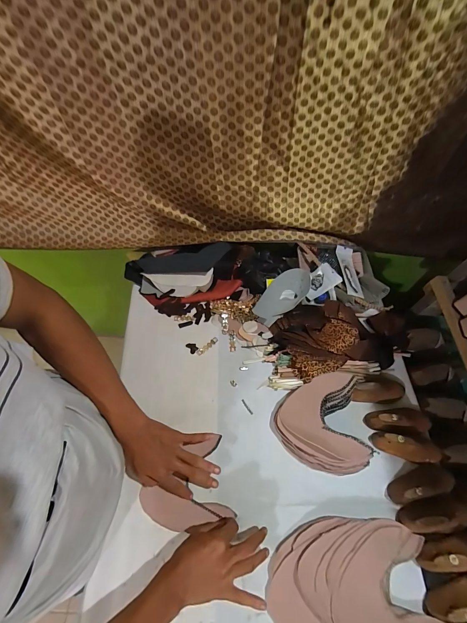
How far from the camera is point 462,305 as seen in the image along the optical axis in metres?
0.625

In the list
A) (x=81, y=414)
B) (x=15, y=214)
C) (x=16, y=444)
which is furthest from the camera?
(x=15, y=214)

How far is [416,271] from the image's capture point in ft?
3.250

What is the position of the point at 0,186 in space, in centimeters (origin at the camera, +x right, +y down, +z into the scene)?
(-61.5, -33.0, 74.0)

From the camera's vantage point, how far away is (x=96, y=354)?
438mm

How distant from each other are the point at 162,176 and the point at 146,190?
7.2cm

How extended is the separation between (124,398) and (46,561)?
0.694ft

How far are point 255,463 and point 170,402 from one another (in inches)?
8.68

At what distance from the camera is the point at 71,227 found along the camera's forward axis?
843 mm

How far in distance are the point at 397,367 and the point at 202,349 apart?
0.469m

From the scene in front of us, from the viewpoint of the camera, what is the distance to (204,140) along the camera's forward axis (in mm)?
630

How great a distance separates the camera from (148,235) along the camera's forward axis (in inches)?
34.30

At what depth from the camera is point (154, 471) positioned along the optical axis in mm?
484

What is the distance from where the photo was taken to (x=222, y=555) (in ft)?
1.381

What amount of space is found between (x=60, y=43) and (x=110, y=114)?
0.122m

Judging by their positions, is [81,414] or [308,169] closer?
[81,414]

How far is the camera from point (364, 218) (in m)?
0.767

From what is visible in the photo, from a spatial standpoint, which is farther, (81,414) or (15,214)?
(15,214)

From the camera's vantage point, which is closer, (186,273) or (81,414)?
(81,414)

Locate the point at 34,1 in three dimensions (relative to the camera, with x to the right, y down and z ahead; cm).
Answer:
(-30.9, -48.2, 43.6)

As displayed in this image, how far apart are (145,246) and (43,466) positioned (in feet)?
2.121

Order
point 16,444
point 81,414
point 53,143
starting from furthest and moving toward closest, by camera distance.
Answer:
1. point 53,143
2. point 81,414
3. point 16,444

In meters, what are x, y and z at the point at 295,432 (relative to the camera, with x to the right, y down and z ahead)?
(0.126, 0.244, 0.566)
